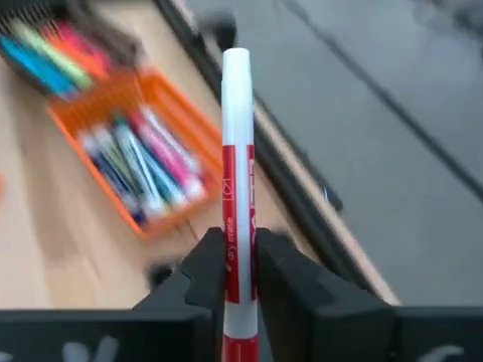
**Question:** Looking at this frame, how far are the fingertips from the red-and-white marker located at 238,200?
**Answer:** 16 mm.

